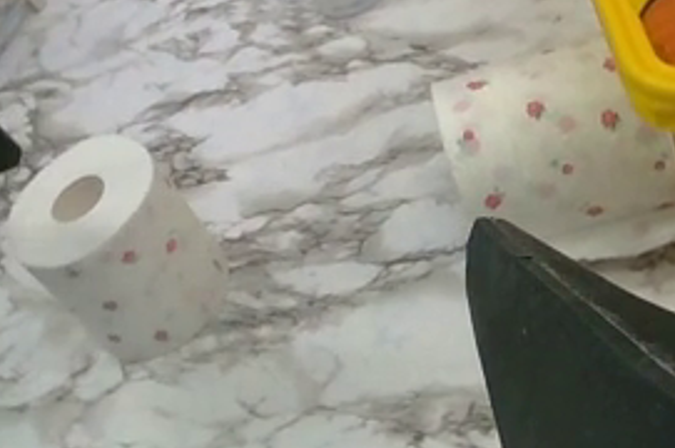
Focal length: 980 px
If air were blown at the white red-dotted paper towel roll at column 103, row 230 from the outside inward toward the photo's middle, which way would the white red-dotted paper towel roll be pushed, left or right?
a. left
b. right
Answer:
b
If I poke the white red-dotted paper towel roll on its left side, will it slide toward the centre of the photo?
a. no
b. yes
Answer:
b
